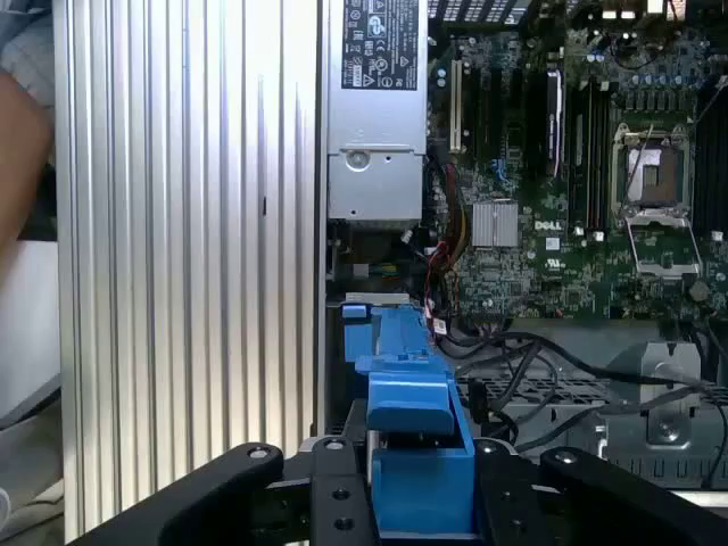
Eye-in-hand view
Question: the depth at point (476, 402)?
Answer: Approximately 26.7 cm

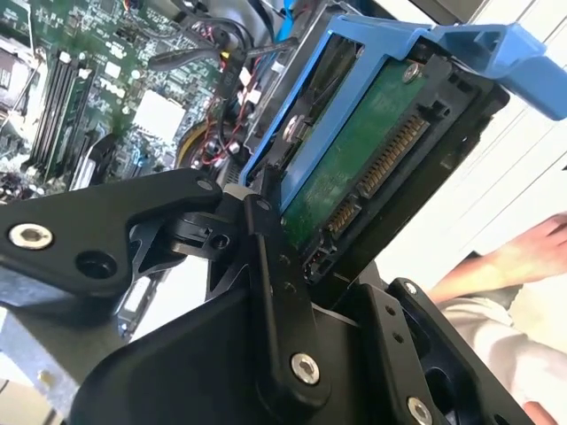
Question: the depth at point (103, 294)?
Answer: Approximately 6.5 cm

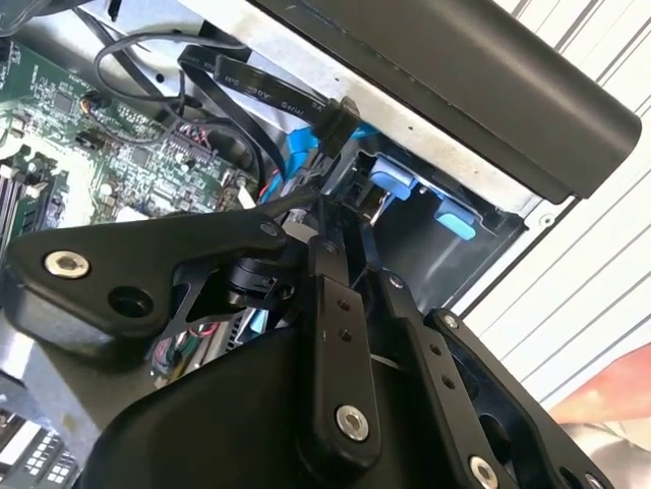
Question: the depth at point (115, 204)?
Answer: Approximately 31.1 cm

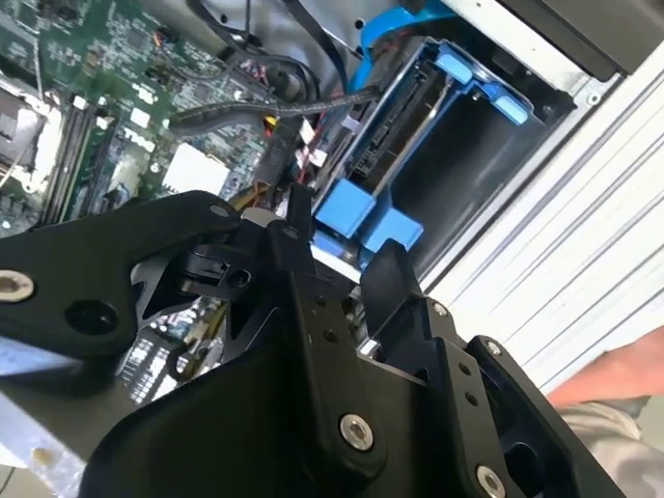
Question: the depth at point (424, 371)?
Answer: Approximately 10.2 cm

